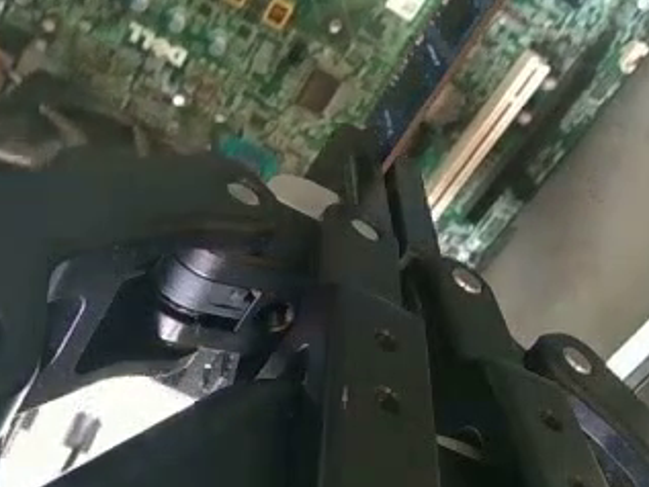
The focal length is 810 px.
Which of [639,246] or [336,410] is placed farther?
[639,246]

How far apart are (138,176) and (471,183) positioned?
0.29m

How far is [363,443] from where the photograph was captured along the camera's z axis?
0.07m

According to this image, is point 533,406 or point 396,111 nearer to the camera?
point 533,406

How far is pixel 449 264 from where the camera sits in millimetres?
125

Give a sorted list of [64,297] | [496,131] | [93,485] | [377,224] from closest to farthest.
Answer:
[93,485], [64,297], [377,224], [496,131]

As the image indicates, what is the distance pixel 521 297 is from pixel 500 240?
0.04 metres

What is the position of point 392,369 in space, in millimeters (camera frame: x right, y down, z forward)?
(7, 13, 87)

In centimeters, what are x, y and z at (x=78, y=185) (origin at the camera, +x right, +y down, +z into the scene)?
(-2.9, -0.7, 9.6)

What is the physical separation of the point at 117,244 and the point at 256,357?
0.03m

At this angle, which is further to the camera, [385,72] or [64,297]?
[385,72]

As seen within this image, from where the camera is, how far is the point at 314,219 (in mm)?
123

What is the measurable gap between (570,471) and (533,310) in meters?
0.27

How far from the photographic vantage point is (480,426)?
0.302ft

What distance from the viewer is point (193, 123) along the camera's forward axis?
0.36 m

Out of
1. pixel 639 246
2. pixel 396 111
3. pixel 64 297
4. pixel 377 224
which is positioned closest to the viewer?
pixel 64 297

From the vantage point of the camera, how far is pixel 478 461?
3.51 inches

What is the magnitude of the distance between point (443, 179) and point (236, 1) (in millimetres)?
118

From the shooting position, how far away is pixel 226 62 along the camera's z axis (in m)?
0.35

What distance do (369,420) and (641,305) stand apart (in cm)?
22.5

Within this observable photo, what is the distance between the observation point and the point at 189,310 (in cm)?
10.7

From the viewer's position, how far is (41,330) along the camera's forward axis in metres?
0.08

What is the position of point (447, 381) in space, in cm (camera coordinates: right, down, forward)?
(1.6, 1.7, 10.3)
